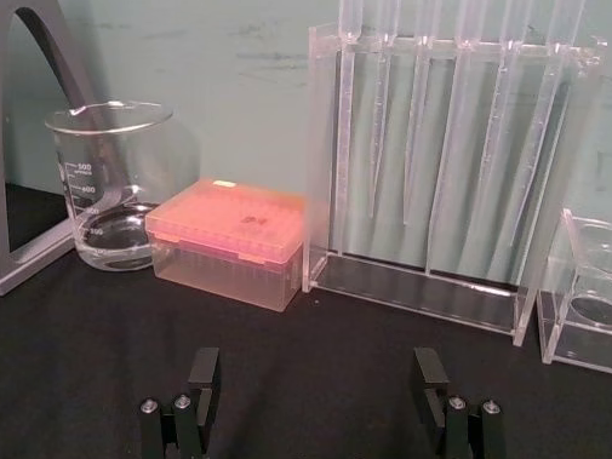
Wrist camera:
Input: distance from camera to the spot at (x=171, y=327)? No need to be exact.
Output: It's 32 centimetres away.
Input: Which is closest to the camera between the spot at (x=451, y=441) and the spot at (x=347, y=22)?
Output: The spot at (x=451, y=441).
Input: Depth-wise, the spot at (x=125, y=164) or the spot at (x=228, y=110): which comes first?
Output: The spot at (x=125, y=164).
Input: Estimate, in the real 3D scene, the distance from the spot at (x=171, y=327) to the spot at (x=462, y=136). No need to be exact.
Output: I'd say 24 centimetres.
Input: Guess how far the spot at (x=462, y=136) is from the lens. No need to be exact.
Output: I'd say 33 centimetres.
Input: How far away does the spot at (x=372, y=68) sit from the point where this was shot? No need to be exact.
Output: Around 33 centimetres.
